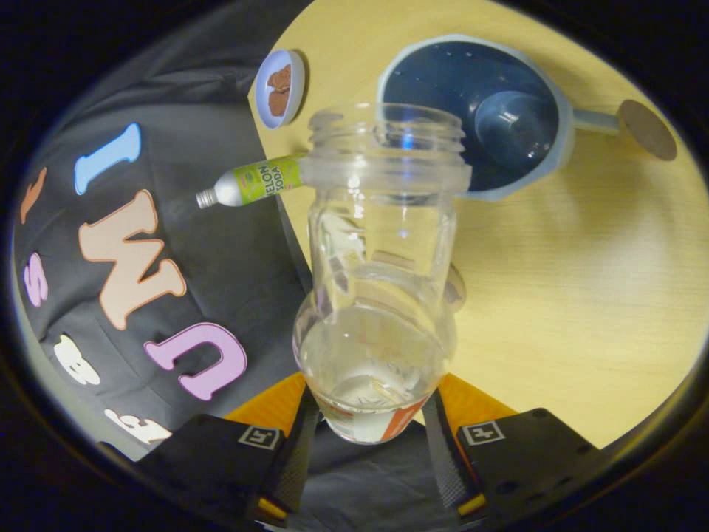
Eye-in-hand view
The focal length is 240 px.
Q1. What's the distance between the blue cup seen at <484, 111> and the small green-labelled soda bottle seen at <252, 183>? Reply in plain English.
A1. My estimate is 29.4 centimeters.

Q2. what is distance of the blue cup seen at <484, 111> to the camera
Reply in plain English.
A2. Its depth is about 11.9 centimeters.

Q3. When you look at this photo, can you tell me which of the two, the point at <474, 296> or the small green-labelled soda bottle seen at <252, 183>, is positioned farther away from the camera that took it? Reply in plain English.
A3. The farther one is the small green-labelled soda bottle seen at <252, 183>.

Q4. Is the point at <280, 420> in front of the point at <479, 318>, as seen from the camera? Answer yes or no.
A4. yes

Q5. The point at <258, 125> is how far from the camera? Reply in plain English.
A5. About 46.9 centimeters from the camera.

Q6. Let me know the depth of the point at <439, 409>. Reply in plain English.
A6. It's roughly 8.5 centimeters from the lens.

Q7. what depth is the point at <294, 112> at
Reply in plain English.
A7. Maybe 30.2 centimeters.

